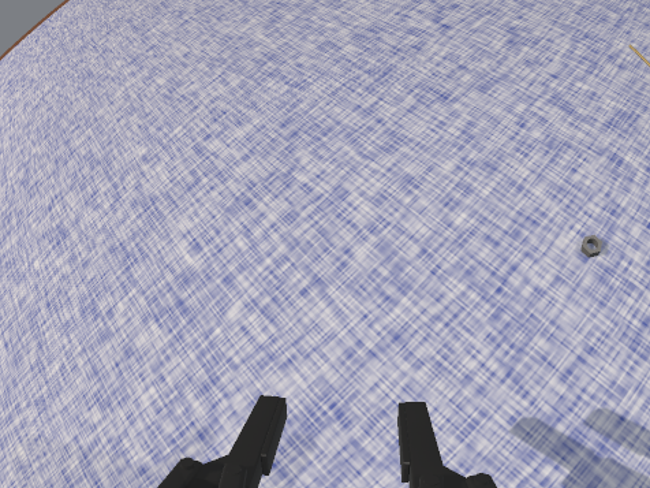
What move in the plane normal to the approach direction makes the tool tip face the nut at pixel x=594, y=242 head-on? No need to be exact. Reply in plain English.
Answer:
The lateral and vertical move bringing the gripper in line with the nut at pixel x=594, y=242 is 0.16 m to the right and 0.04 m up.
How far are the fingers' ends from the driver bit at pixel x=649, y=64? No need to be exact. Reply in plain English.
Answer:
The Euclidean distance from the gripper fingertips to the driver bit at pixel x=649, y=64 is 0.40 m.
Would lining up on point x=22, y=379 mean heading right?
Answer:
no
What is the up/down distance the TCP must travel in the tool frame to align with point x=331, y=142? No need to be exact. Reply in plain English.
Answer:
In the wrist camera image, the vertical offset of point x=331, y=142 from the gripper's pointing line is 0.10 m up.
How should the jaws travel relative to themselves to get to point x=556, y=484? No need to be exact. Reply in plain English.
Answer:
Relative to the jaws and in their own frame, point x=556, y=484 is 0.12 m to the right, 0.09 m down and 0.04 m forward.
Along the approach axis only, how far from the fingertips to the nut at pixel x=594, y=242? No need to be exact. Reply in plain English.
Answer:
Moving straight along its axis, the tool tip reaches the level of the nut at pixel x=594, y=242 after 0.13 m.
